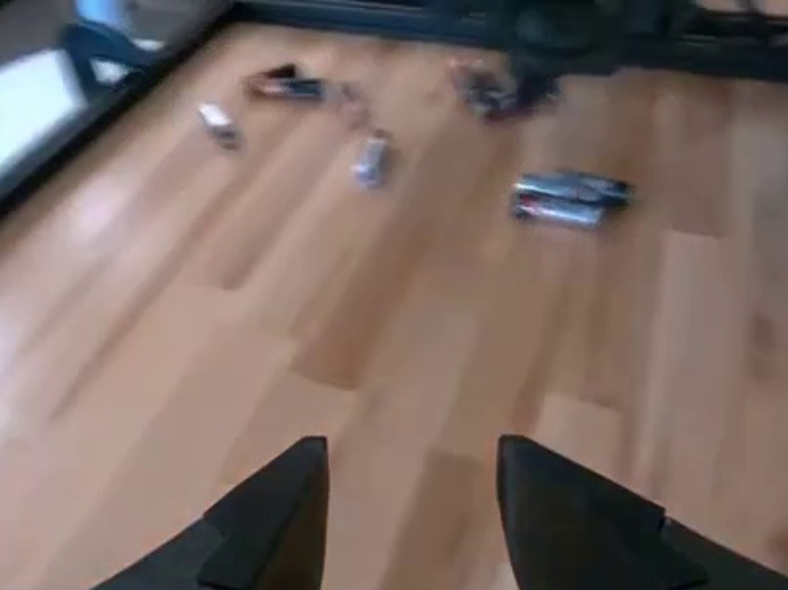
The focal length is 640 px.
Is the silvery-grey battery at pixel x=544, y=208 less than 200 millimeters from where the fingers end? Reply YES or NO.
NO
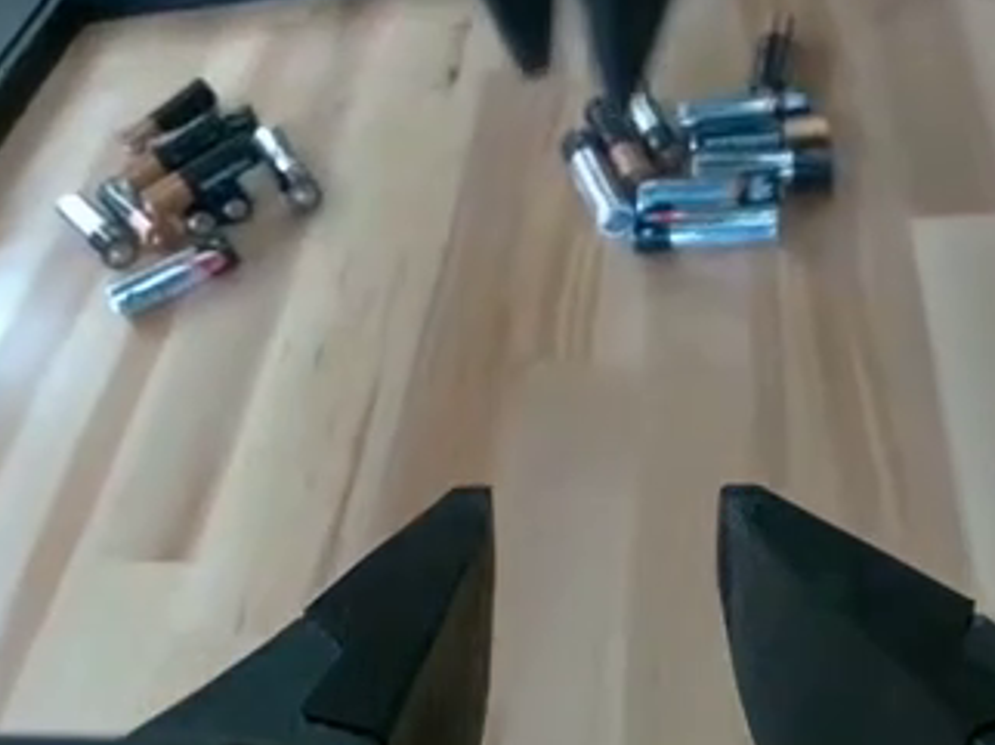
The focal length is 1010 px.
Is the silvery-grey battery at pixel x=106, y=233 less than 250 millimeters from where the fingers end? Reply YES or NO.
NO
